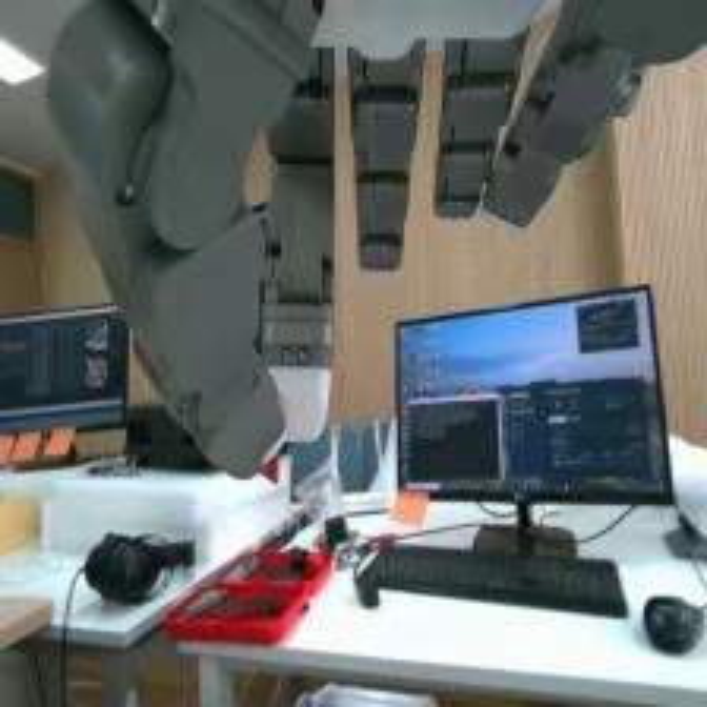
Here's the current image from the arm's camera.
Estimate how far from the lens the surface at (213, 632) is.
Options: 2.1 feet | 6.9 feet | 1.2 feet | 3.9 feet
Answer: 2.1 feet
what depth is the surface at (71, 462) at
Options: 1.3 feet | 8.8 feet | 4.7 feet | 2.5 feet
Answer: 4.7 feet
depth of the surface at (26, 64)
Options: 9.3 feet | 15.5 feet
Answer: 9.3 feet
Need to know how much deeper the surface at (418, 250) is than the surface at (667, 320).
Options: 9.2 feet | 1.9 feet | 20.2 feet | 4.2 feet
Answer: 1.9 feet
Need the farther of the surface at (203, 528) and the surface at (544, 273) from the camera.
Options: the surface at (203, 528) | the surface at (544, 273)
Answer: the surface at (544, 273)
